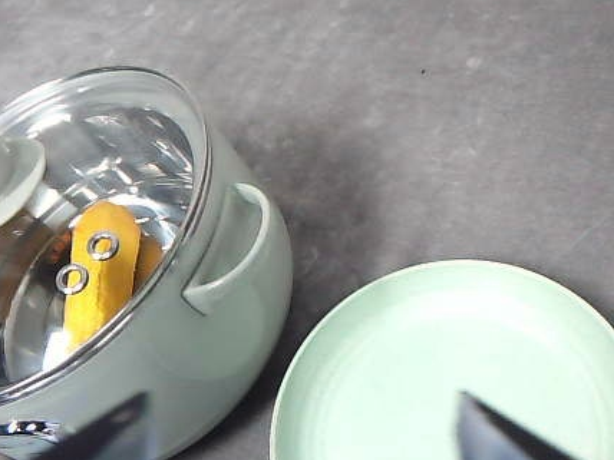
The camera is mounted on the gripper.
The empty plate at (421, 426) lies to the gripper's right.
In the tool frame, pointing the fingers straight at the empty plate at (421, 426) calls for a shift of 6.7 cm to the right and 14.0 cm down.
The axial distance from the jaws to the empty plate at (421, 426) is 20.3 cm.
